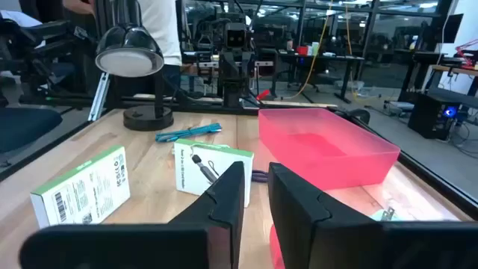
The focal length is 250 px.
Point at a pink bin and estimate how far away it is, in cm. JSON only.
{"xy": [321, 160], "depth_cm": 37.4}
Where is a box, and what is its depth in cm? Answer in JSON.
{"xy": [77, 199], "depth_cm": 26.8}
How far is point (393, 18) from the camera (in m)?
4.141
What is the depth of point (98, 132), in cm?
56.9
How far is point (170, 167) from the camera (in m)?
0.450
